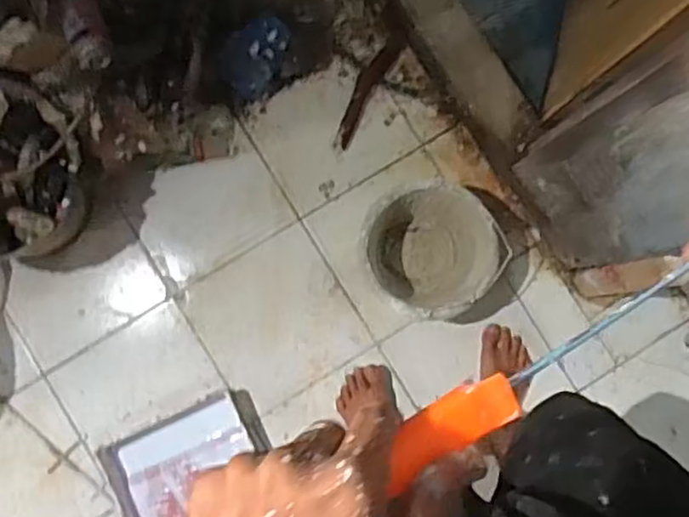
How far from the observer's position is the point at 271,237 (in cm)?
141.0

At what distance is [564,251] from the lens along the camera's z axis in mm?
1340

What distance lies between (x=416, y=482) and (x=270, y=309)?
110.7 centimetres

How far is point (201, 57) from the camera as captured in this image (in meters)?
1.268

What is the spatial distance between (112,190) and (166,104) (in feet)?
0.847

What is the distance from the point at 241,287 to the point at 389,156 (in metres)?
0.412

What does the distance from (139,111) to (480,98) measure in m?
0.664

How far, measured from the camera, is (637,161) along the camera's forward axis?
0.921m

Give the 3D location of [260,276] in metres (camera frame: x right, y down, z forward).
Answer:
(-0.173, 0.038, 1.407)

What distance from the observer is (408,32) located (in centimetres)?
140.6

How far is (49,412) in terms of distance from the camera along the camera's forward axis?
136.3 centimetres

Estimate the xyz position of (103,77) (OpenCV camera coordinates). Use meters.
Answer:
(-0.402, -0.301, 1.134)

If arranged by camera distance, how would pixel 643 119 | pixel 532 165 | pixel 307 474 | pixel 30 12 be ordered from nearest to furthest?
pixel 307 474
pixel 643 119
pixel 30 12
pixel 532 165

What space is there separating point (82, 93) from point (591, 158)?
0.837m

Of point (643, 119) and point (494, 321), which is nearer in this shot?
point (643, 119)

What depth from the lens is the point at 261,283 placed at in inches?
55.33

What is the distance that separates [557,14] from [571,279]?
0.538 meters

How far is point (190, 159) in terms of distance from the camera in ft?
4.591

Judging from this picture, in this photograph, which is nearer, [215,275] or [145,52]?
[145,52]

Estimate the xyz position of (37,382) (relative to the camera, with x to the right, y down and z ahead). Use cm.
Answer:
(-61.4, 24.8, 136.2)

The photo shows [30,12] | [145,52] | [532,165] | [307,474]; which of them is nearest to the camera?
[307,474]

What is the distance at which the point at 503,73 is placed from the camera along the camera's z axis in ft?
4.463
